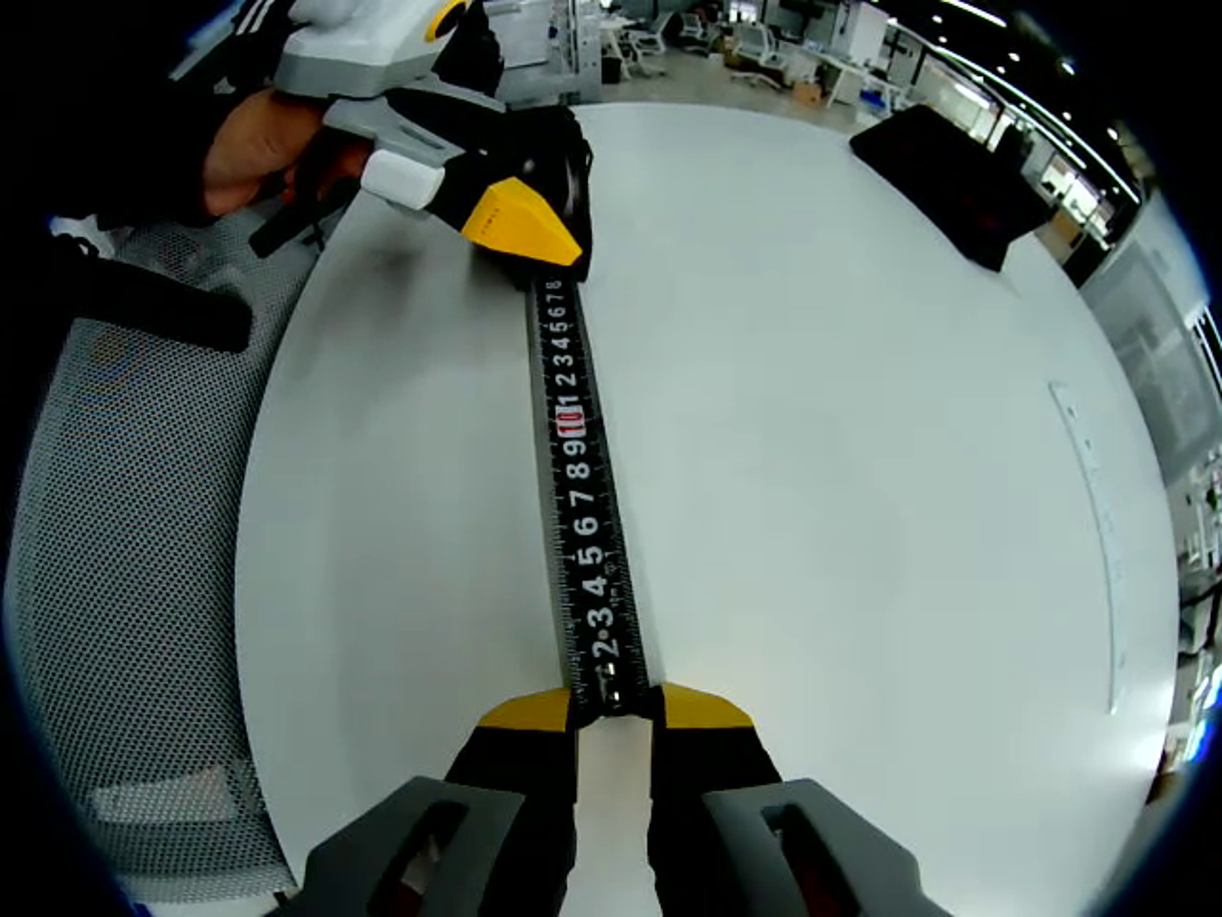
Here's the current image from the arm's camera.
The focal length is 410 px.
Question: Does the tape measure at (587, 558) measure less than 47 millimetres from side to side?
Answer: Yes.

